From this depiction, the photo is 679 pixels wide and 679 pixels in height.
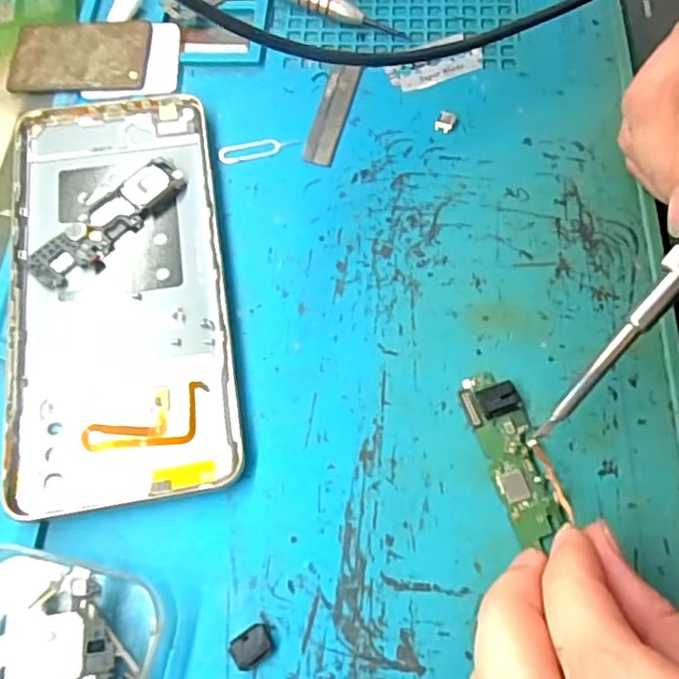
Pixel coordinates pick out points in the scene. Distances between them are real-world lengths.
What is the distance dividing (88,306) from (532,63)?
0.689 ft

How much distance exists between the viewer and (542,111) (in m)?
0.256

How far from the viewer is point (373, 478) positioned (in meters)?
0.208

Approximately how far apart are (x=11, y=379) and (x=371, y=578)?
0.447 ft

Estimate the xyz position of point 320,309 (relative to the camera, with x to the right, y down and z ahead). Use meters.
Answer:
(-0.007, -0.011, 0.229)

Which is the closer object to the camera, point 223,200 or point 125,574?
point 125,574

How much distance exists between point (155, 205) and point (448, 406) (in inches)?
5.32

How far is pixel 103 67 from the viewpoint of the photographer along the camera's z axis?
26.4 cm

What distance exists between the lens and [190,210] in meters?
0.242

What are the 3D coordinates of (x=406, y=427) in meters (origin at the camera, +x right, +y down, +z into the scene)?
(0.023, 0.029, 0.213)

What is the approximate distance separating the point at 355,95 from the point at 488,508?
17.3 centimetres

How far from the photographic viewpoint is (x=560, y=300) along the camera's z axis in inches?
8.90

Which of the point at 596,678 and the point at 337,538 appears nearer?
the point at 596,678

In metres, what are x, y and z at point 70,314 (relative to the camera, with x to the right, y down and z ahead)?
(-0.098, -0.010, 0.226)

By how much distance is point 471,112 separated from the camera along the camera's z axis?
0.257 m

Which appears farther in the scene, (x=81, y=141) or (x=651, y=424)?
(x=81, y=141)

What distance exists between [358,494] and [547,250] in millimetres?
113

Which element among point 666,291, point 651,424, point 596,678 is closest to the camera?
point 596,678

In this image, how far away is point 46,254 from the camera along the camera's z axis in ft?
0.755

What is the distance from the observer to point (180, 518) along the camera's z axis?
0.206 m

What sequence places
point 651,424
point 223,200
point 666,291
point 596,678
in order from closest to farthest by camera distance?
1. point 596,678
2. point 666,291
3. point 651,424
4. point 223,200

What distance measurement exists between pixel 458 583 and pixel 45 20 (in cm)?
29.7

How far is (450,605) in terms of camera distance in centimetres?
19.4
